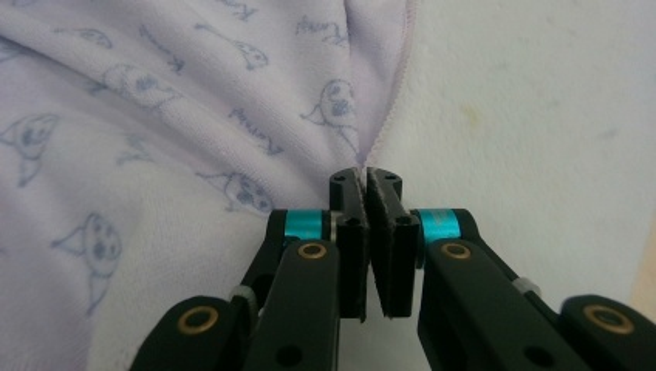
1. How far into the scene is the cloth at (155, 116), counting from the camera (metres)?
Roughly 0.106 meters from the viewpoint.
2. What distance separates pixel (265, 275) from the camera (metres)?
Estimated at 0.068 meters.
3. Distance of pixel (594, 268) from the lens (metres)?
Looks like 0.109 meters.
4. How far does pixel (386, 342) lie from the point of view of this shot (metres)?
0.098 meters or so.
